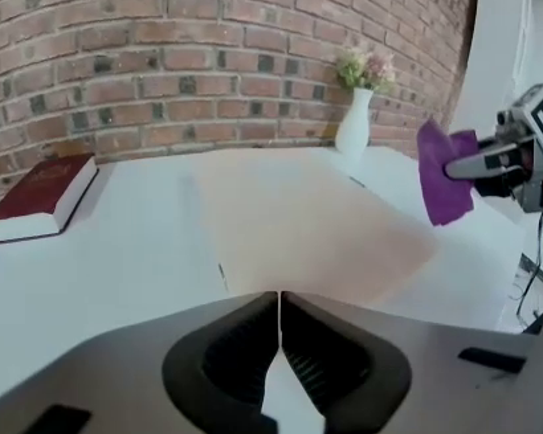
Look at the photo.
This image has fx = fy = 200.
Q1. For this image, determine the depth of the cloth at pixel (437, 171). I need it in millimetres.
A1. It's roughly 226 mm from the lens.

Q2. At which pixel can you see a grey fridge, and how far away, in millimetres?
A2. No grey fridge in view, so I can't say.

